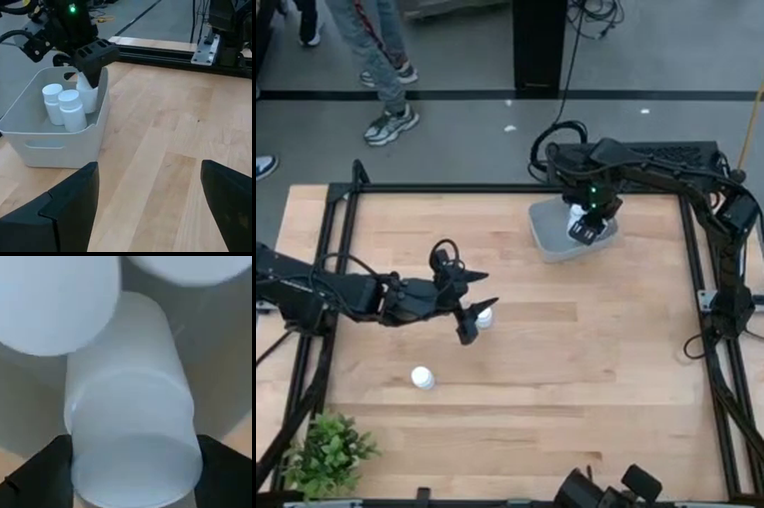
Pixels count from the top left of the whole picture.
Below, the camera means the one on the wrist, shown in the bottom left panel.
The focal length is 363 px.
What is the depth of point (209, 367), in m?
0.16
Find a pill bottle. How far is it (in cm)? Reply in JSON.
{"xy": [130, 438], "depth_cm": 8.6}
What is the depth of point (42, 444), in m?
0.14
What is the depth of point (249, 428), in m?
0.20
